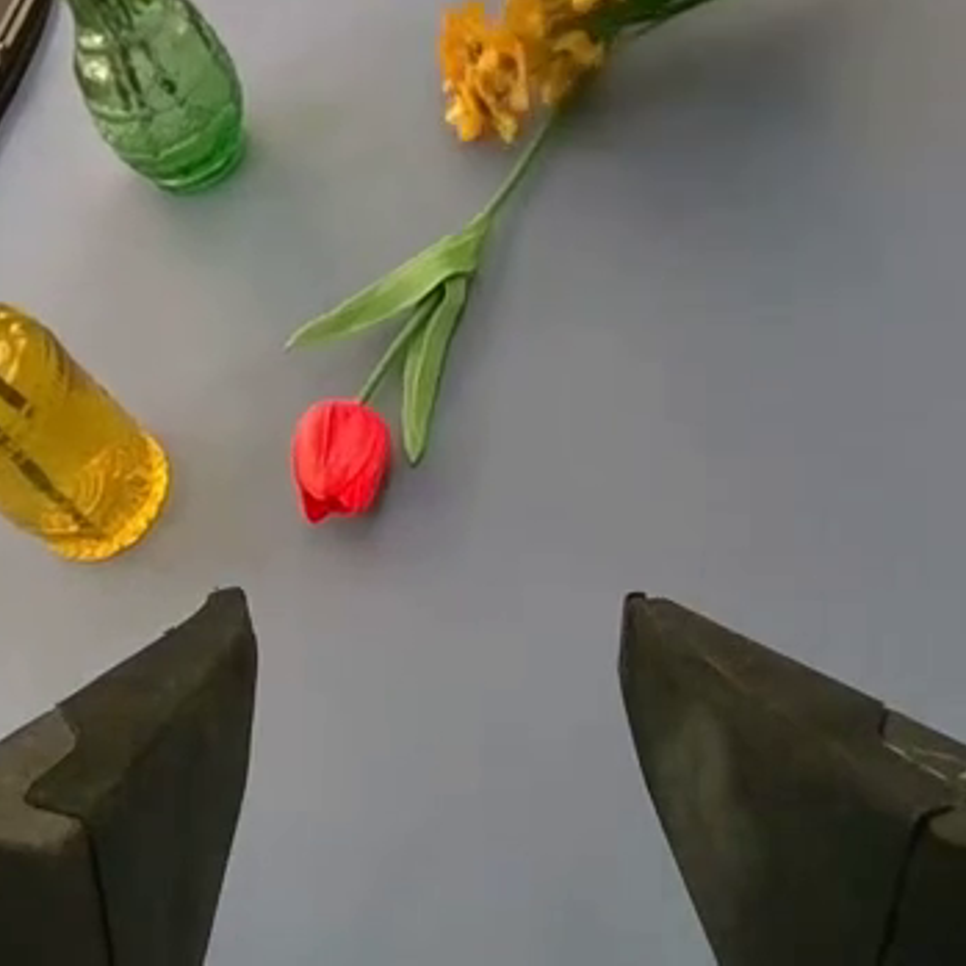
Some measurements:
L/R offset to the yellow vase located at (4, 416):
left: 0.130 metres
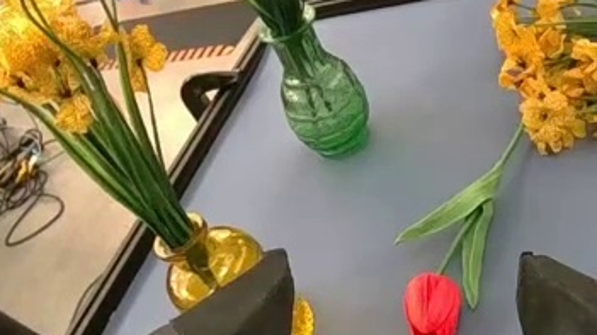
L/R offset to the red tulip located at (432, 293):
right: 0.036 metres
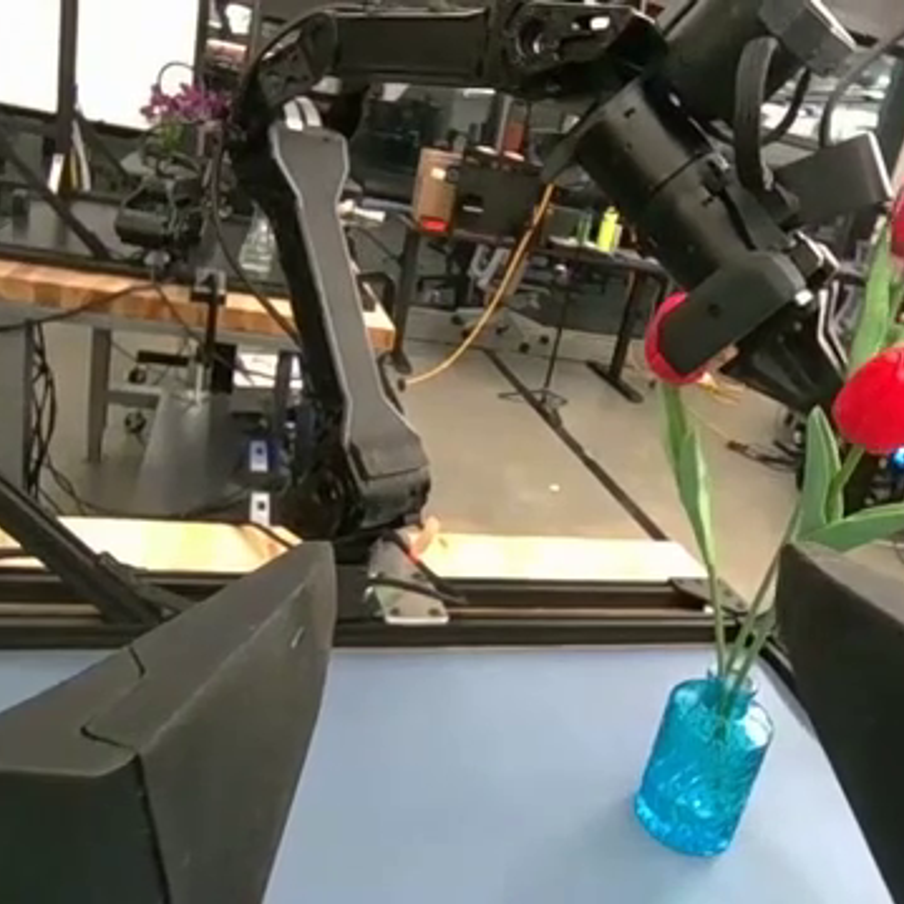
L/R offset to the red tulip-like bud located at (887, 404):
right: 0.140 metres
